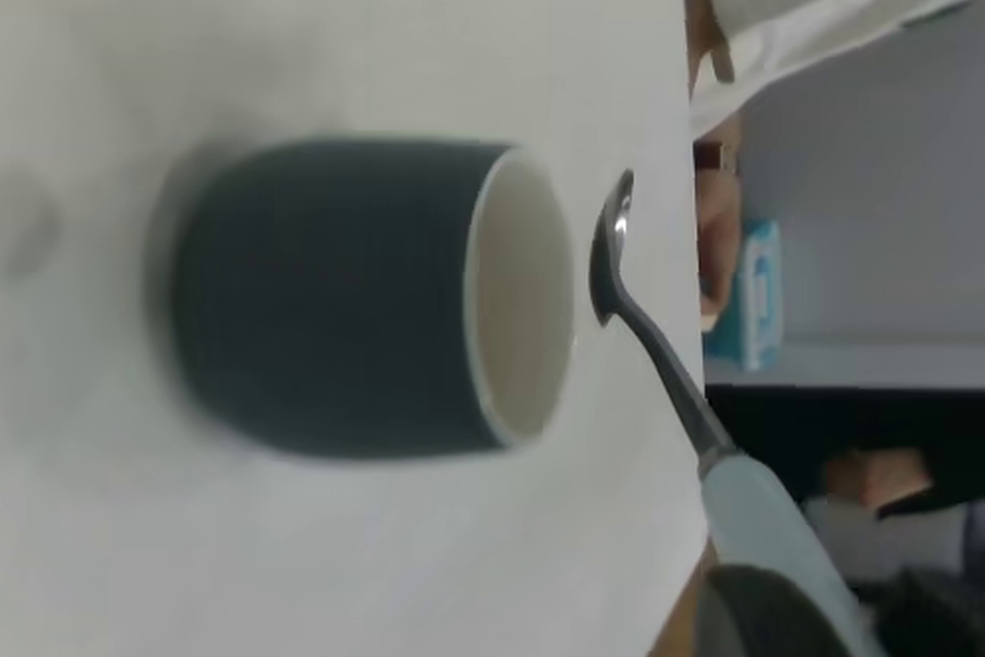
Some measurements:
The cup measures 0.114m across.
The camera is separated from the cup by 0.291m.
